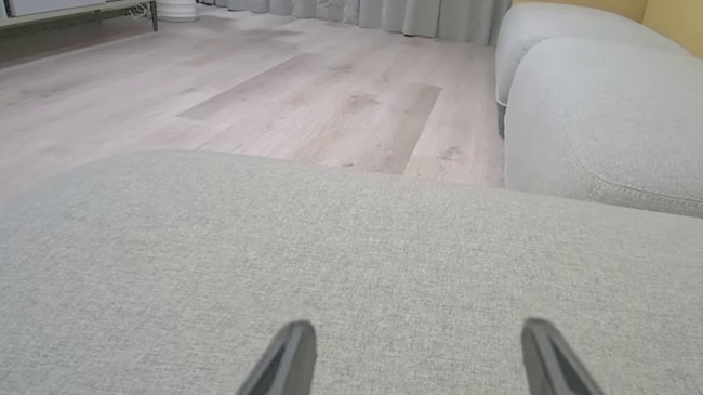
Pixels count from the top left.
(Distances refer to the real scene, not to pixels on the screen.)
pixel (229,323) / pixel (187,258) distance ... 0.066 m.
pixel (689,139) z distance from camera ... 0.640 m.
real distance pixel (469,129) to pixel (12,123) ... 1.363 m.
Euclidean distance pixel (435,302) to pixel (594,300) ... 0.085 m.
farther item, pixel (435,302) vs pixel (12,123) ... Pixel (12,123).
which nearer pixel (229,323) vs pixel (469,129) ... Pixel (229,323).
camera depth of pixel (187,258) ... 0.293 m.
